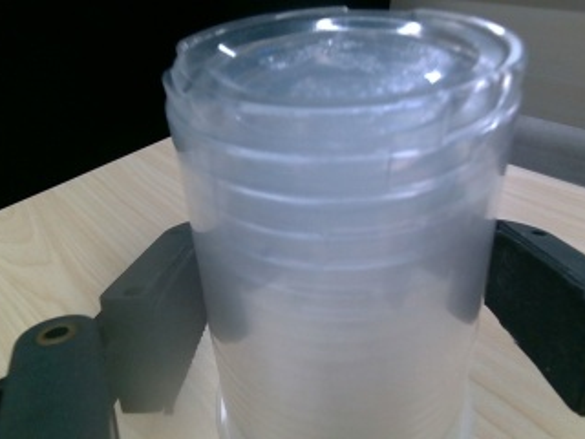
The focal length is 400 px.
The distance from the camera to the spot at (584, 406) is 2.7 inches.
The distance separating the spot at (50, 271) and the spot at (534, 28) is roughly 56.5 inches.
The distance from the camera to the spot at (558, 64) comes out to 46.9 inches.
